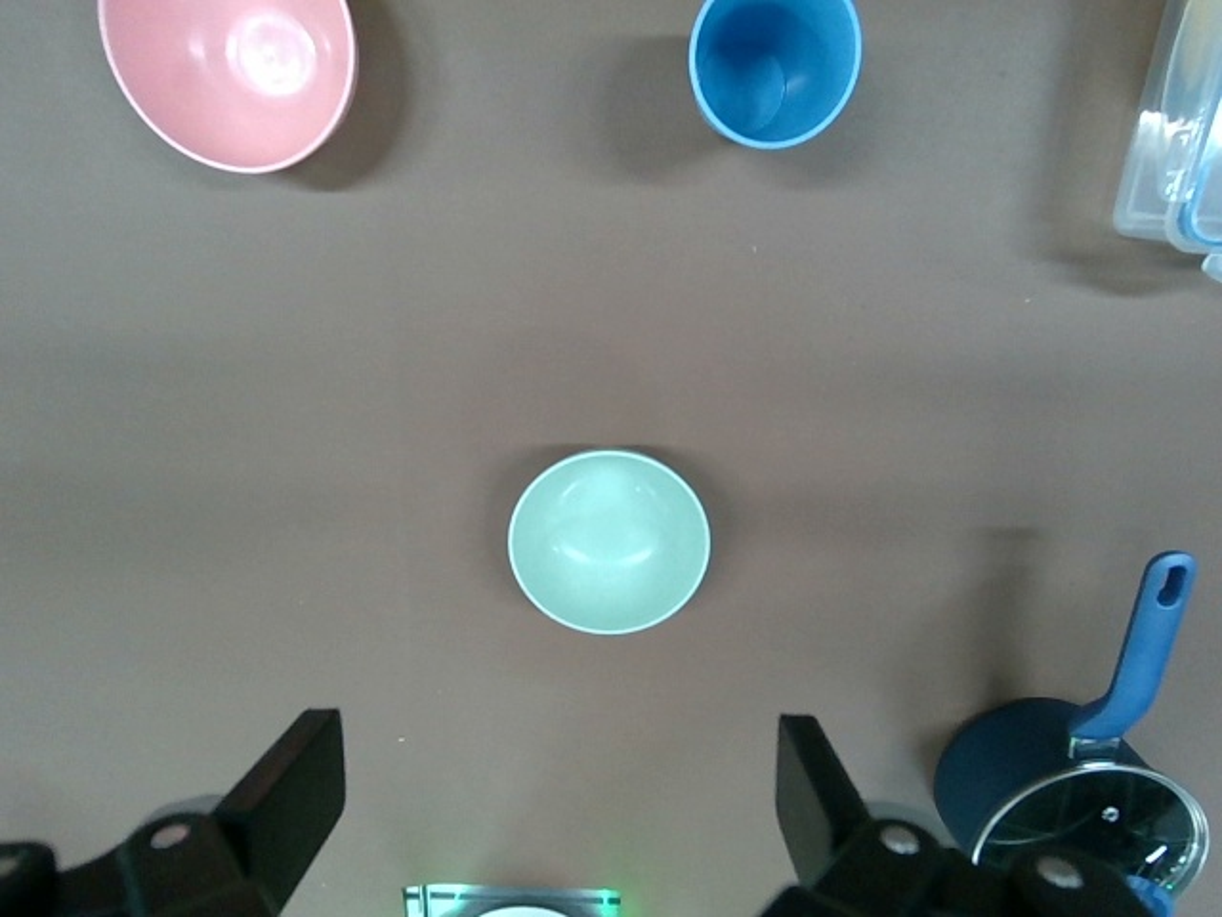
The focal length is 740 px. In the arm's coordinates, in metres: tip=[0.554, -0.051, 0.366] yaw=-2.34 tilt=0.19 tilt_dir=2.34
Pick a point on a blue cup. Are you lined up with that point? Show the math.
Blue cup: at (774, 65)
Spot straight below the gripper: (597, 387)
Error right in the image: about 0.111 m
Error up in the image: about 0.203 m
Image right, in the arm's axes = (cos(yaw), sin(yaw)) = (cos(-2.34), sin(-2.34)) = (-0.696, -0.718)
Image up, in the arm's axes = (-sin(yaw), cos(yaw)) = (0.718, -0.696)
Move = error right * image right + error up * image up = 0.111 * (-0.696, -0.718) + 0.203 * (0.718, -0.696) = (0.068, -0.221) m
Goal = tip + move = (0.554, -0.051) + (0.068, -0.221) = (0.622, -0.272) m
Length of the move = sqrt(0.068^2 + (-0.221)^2) = 0.231 m
Lined up (within 0.02 m)? 0.231 >= 0.02, so no
